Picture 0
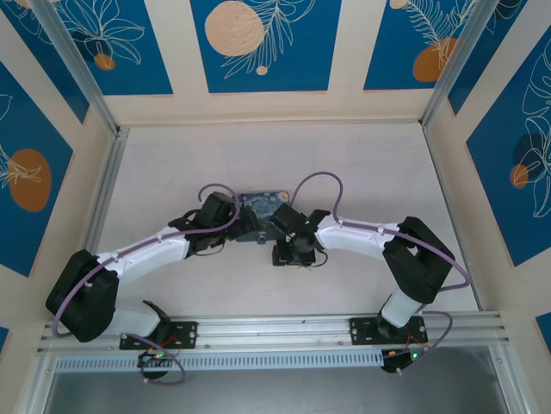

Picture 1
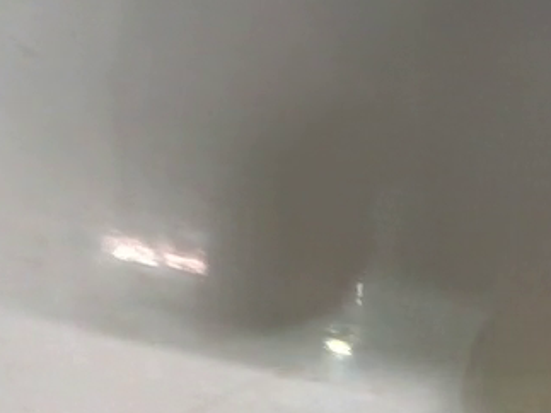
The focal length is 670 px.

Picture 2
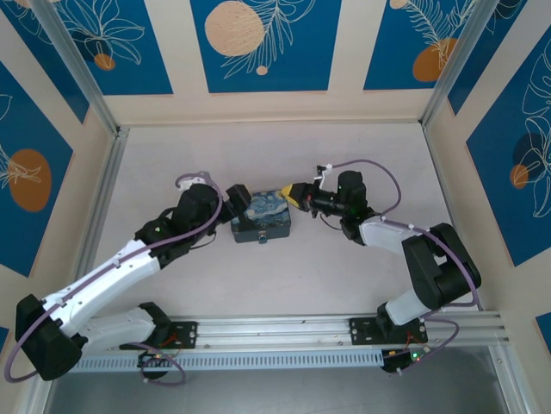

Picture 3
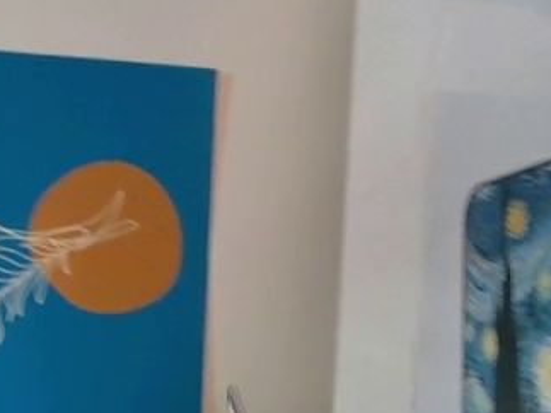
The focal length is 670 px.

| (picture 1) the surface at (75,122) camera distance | 10 cm |
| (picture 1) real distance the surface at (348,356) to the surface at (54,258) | 5 cm |
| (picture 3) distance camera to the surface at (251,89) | 75 cm |
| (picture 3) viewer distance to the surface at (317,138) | 76 cm |
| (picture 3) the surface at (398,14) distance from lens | 57 cm |
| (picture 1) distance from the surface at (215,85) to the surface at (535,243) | 5 cm |
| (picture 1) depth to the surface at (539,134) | 9 cm |
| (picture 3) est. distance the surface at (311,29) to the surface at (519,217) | 57 cm |
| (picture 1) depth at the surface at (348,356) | 10 cm |
